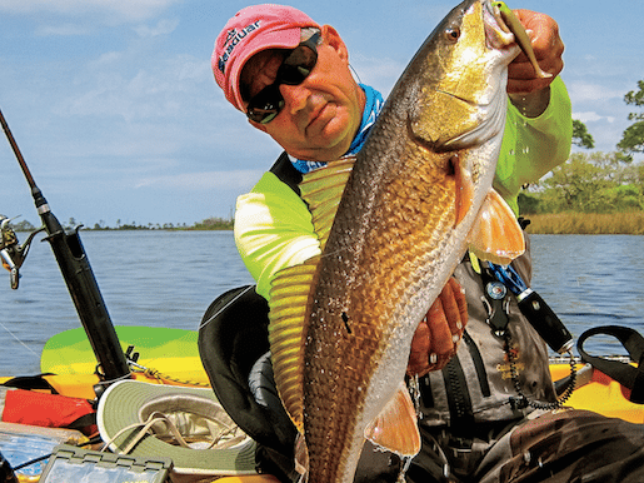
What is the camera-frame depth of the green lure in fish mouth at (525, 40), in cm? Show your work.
Edges: (500, 0), (545, 78)
True size parallel to the image plane ≈ 20.3 cm
Size in the image = √((545 − 500)² + (78 − 0)²) = 90 px
Focal length ≈ 800 px
Distance from the camera = focal length × true size ÷ size in the image = 800 × 20.3 ÷ 90 = 180.4 cm
